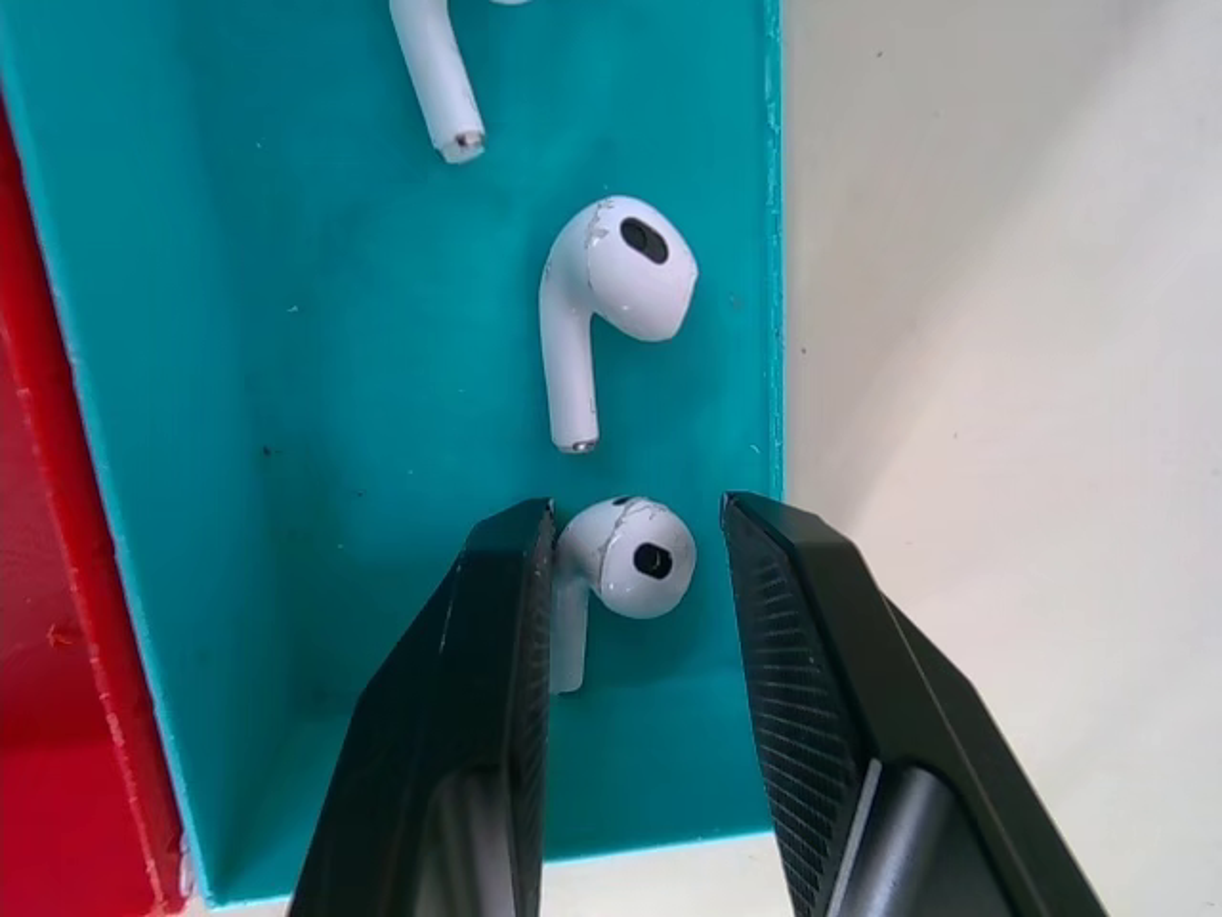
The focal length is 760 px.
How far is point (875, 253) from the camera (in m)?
0.117
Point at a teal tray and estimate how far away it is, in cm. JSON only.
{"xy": [294, 297], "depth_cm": 10.5}
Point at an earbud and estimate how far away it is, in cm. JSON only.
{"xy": [621, 266], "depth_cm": 9.5}
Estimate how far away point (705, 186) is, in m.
0.108
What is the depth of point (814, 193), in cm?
11.3
